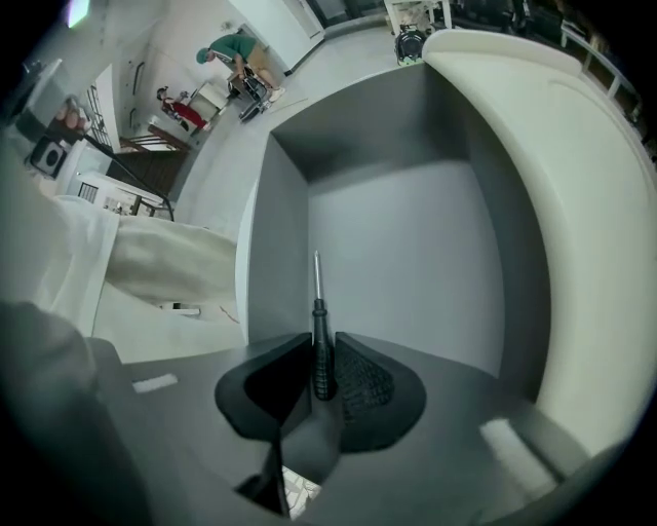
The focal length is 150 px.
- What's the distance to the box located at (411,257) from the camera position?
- 3.6 in.
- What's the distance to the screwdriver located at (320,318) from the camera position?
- 4.6 in.
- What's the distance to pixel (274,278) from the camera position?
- 3.8 in.
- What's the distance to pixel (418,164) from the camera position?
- 3.8 in.
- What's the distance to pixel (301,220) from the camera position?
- 5.0 in.
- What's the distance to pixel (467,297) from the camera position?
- 2.8 in.
